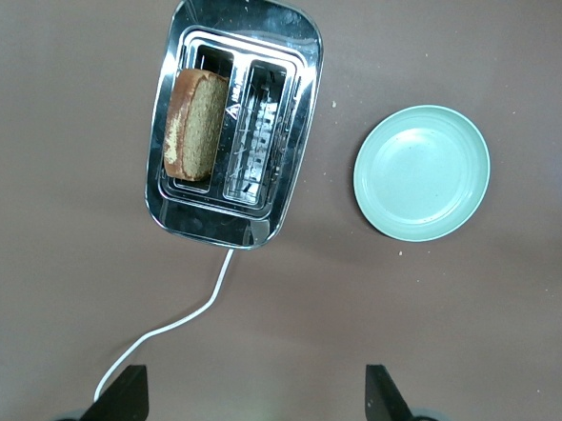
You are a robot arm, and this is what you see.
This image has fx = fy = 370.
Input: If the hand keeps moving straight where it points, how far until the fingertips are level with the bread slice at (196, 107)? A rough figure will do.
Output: 0.18 meters along the approach axis.
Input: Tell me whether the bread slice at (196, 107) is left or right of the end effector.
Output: Hmm, left.
